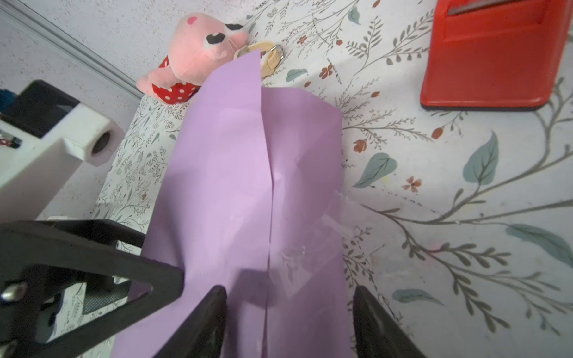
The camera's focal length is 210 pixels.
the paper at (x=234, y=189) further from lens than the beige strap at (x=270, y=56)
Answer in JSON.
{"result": false}
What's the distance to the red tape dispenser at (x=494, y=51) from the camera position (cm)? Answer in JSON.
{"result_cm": 10.0}
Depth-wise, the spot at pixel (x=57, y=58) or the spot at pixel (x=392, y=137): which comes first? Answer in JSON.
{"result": "spot at pixel (x=392, y=137)"}
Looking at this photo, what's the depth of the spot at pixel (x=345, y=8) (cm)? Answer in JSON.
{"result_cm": 24.9}
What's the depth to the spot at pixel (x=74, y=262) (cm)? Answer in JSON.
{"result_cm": 9.9}
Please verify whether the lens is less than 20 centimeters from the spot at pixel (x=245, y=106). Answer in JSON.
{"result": true}
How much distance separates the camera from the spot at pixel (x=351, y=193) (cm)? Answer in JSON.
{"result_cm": 16.4}
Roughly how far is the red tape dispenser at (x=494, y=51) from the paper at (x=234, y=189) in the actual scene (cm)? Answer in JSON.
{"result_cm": 14.5}
